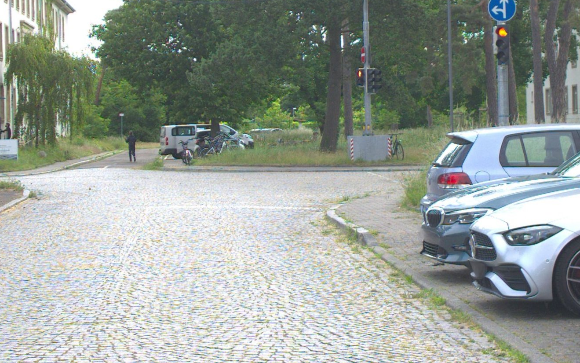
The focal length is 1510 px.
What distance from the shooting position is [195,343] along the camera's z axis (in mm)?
10465

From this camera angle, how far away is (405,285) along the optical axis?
595 inches

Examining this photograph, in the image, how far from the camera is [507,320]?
11.9m

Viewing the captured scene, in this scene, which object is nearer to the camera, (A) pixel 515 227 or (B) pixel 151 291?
(A) pixel 515 227

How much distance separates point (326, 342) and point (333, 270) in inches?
217

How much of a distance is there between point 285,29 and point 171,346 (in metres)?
48.5

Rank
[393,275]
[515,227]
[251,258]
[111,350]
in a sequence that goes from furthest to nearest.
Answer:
[251,258]
[393,275]
[515,227]
[111,350]

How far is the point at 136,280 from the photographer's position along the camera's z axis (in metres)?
14.8

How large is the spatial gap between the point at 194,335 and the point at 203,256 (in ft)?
21.9

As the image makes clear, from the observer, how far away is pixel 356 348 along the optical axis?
1039 centimetres

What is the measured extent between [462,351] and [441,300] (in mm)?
3140

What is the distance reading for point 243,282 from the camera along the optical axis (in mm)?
14719

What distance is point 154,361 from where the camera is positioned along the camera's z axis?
31.8ft

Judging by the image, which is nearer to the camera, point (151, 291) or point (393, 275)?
point (151, 291)

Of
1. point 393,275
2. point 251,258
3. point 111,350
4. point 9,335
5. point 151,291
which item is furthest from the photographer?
point 251,258

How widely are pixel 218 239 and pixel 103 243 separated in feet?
5.09

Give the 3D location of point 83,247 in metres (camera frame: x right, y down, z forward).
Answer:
(-2.64, 0.84, 19.23)

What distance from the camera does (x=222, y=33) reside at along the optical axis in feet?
234

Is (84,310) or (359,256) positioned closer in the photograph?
(84,310)

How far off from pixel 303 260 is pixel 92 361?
288 inches

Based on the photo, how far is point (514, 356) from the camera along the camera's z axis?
10384mm

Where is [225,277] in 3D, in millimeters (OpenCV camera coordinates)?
(-655, 965, 15257)

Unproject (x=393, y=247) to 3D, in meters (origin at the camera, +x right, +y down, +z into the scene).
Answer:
(1.30, 0.81, 18.88)
